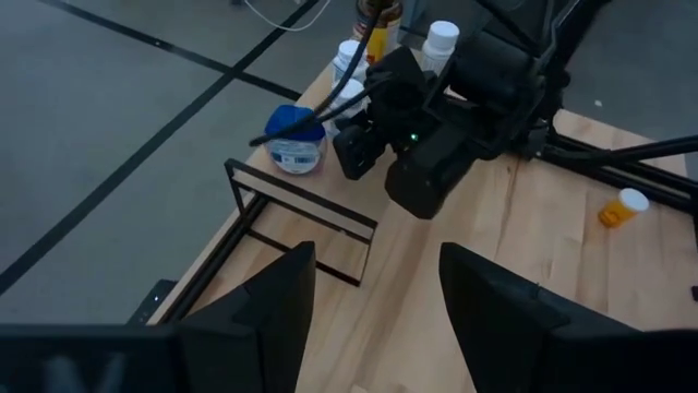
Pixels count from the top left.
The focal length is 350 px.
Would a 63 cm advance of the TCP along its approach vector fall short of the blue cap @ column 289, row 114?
no

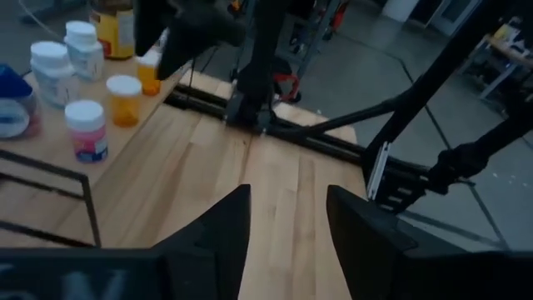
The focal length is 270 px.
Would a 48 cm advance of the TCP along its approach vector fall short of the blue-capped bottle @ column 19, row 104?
no

